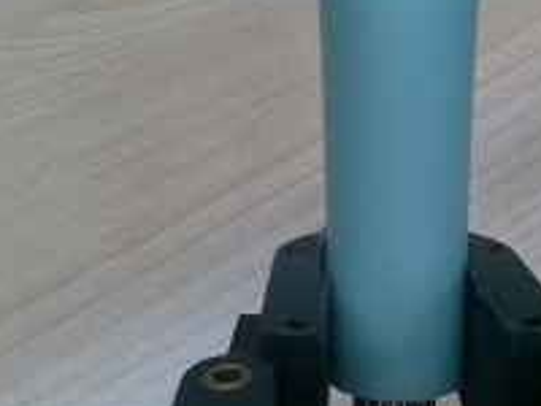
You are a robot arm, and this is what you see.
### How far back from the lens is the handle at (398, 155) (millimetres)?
81

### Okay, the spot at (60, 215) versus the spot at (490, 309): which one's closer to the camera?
spot at (490, 309)

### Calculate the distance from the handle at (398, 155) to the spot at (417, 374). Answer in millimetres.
33

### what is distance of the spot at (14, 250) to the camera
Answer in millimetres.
205

